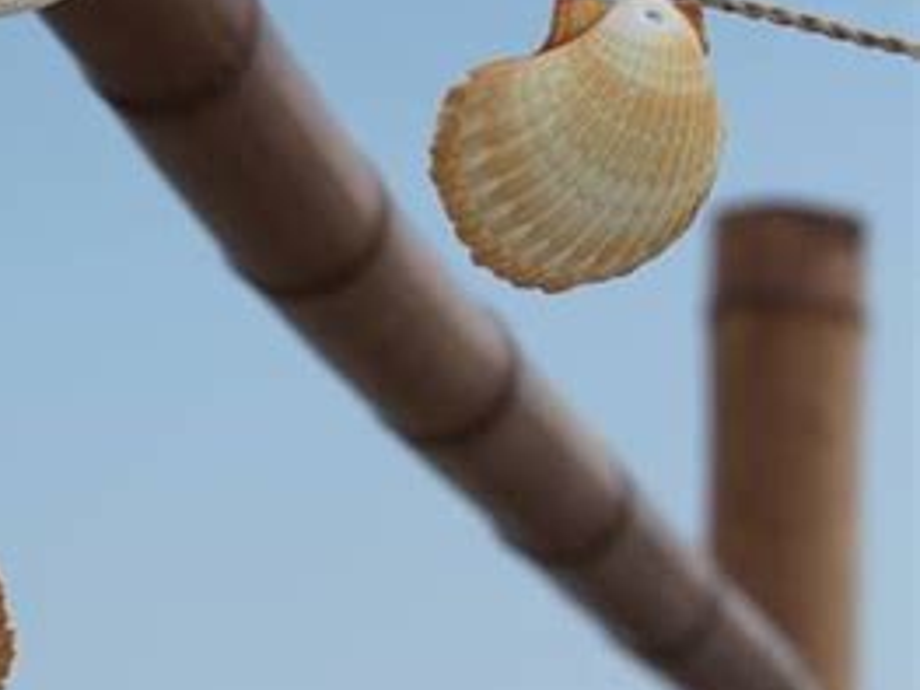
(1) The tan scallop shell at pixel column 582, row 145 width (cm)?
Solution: 5.8
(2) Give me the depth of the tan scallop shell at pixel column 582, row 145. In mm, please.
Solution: 900
